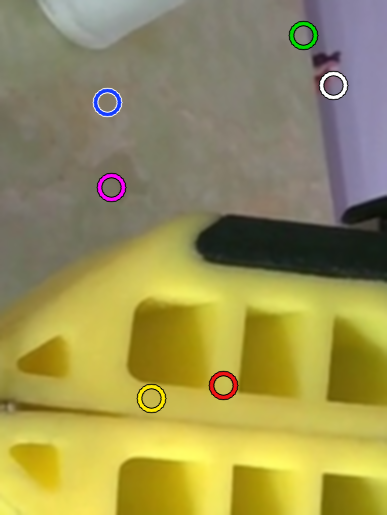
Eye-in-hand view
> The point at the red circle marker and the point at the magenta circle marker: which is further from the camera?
point at the magenta circle marker
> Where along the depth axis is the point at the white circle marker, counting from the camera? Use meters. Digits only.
0.784
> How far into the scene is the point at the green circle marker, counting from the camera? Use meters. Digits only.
0.732
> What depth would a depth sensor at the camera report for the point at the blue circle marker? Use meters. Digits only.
0.469
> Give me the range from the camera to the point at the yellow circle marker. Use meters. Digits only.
0.089
